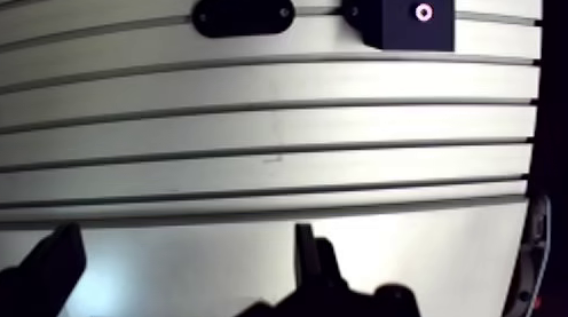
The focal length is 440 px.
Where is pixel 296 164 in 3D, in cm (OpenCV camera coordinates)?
(1.3, 0.6, 49.5)

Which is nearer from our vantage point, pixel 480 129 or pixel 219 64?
pixel 219 64

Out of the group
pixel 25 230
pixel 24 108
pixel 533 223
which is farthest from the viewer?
pixel 533 223

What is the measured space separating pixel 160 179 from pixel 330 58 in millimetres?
233

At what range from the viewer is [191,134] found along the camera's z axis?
477 mm

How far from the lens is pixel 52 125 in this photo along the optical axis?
466 mm

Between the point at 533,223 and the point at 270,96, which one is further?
the point at 533,223

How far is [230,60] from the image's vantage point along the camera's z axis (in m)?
0.459

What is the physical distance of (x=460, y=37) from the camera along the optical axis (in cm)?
45.8

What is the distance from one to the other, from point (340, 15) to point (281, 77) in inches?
3.65

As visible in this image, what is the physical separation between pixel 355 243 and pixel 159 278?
246 millimetres

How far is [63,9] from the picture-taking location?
42.1 centimetres

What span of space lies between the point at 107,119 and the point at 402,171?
0.347m

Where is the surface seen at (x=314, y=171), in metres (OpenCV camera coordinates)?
(0.034, 0.014, 0.499)

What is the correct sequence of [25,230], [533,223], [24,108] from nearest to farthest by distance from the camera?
[24,108] → [25,230] → [533,223]

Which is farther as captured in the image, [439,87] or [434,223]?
[434,223]

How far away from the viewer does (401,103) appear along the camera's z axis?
48.4cm

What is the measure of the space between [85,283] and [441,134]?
0.484 meters

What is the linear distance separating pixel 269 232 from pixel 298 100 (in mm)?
157

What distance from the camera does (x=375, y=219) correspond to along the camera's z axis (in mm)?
512

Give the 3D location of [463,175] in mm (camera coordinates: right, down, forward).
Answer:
(222, 19, 512)

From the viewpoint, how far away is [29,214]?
19.52 inches

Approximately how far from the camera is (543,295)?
1813 mm
